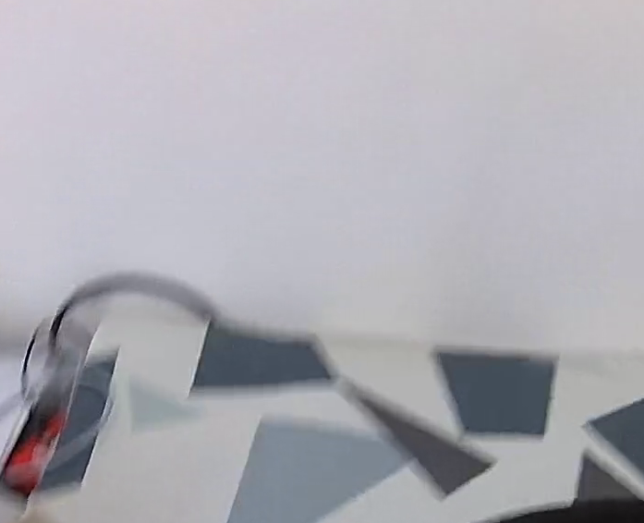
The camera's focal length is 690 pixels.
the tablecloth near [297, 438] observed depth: 41.6 centimeters
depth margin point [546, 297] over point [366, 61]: 7.5 centimeters
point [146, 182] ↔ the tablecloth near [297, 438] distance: 22.5 centimeters
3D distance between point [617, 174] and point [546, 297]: 11.8 centimeters
